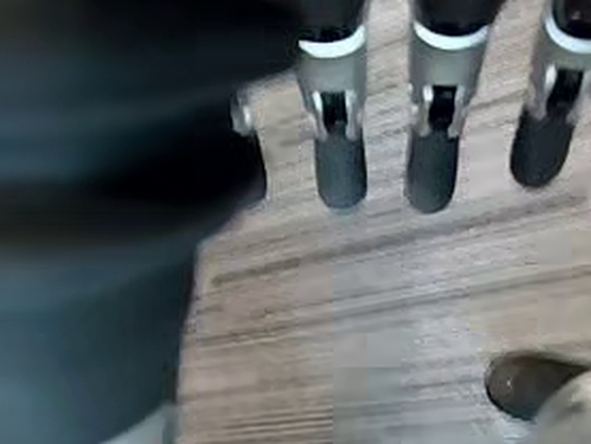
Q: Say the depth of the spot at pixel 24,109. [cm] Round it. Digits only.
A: 5
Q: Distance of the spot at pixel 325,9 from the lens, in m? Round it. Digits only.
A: 0.07
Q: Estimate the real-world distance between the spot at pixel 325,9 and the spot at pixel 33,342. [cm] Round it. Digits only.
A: 4
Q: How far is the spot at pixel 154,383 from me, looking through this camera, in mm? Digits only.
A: 64
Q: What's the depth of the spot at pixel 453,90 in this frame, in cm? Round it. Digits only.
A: 15
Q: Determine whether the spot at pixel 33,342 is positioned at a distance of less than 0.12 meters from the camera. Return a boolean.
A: true
